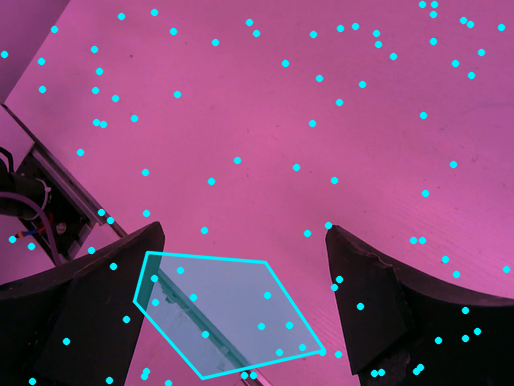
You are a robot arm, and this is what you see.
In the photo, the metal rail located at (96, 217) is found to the left of the gripper.
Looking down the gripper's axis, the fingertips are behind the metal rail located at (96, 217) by 18 centimetres.
